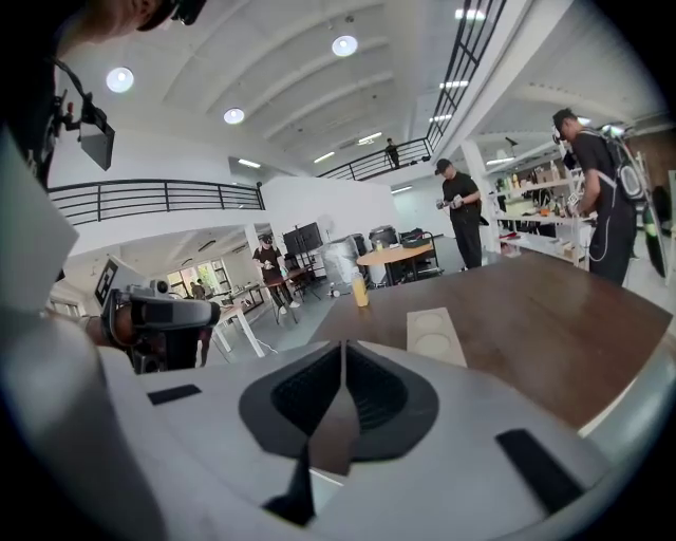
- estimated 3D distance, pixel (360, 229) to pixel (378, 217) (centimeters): 55
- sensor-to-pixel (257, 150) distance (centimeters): 461
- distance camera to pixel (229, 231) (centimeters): 436
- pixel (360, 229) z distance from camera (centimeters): 398
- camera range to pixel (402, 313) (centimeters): 57
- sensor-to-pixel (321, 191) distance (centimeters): 412
